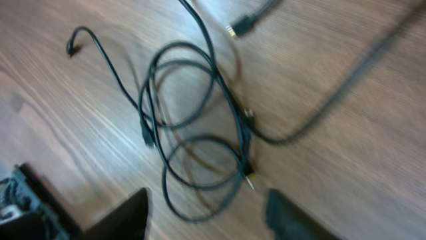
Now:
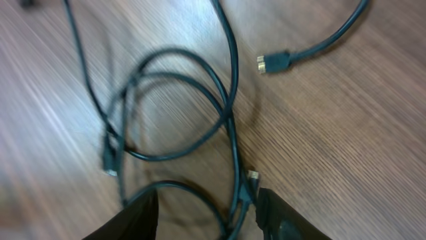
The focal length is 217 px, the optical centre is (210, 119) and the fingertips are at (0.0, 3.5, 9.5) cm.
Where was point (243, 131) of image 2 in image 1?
[233, 85]
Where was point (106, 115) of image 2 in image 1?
[139, 106]
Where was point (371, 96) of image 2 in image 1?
[319, 24]
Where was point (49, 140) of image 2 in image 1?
[107, 138]
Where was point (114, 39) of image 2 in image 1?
[131, 53]
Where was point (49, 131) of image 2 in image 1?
[106, 132]
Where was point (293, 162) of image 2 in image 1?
[276, 95]
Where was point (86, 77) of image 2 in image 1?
[121, 85]
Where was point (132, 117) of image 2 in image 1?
[156, 102]
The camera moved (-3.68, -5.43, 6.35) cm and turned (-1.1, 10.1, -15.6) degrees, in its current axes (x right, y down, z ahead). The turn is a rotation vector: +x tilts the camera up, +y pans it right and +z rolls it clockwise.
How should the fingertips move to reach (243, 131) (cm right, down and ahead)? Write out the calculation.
Same point in image 1: (233, 85)
Lens distortion: small
Corrected for the turn = (233, 85) rotated by (1.1, -10.1, 15.6) degrees = (204, 83)
Parallax in y = 83 - 131 = -48 px
Pixels from centre = 83 - 119 = -36 px
Depth = (focal length * move down - pixels from centre * move ahead) / parallax = (217 * (-5.43) - (-36) * 6.35) / (-48) = (-1178.31 - (-228.6)) / (-48) = -949.71 / (-48) = 19.8 cm
Right of the camera = (x - centre x) * depth / focal length = (243 - 210) * 19.8 / 217 = 3.0 cm
Down from the camera = (y - centre y) * depth / focal length = (131 - 119) * 19.8 / 217 = 1.1 cm
Offset = (right, down, depth) - fingertips = (3.0, 1.1, 19.8) - (0.0, 3.5, 9.5) = (3.0, -2.4, 10.3) cm
Is that point where the fingertips would close? no
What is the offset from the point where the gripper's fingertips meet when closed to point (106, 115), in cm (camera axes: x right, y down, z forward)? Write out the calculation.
Same point in image 1: (139, 106)
Lens distortion: small
Corrected for the turn = (139, 106) rotated by (1.1, -10.1, 15.6) degrees = (101, 75)
Parallax in y = 75 - 115 = -40 px
Pixels from centre = 75 - 119 = -44 px
Depth = (focal length * move down - pixels from centre * move ahead) / parallax = (217 * (-5.43) - (-44) * 6.35) / (-40) = (-1178.31 - (-279.4)) / (-40) = -898.91 / (-40) = 22.5 cm
Right of the camera = (x - centre x) * depth / focal length = (106 - 210) * 22.5 / 217 = -10.8 cm
Down from the camera = (y - centre y) * depth / focal length = (115 - 119) * 22.5 / 217 = -0.4 cm
Offset = (right, down, depth) - fingertips = (-10.8, -0.4, 22.5) - (0.0, 3.5, 9.5) = (-10.8, -3.9, 13.0) cm
Is that point where the fingertips would close? no
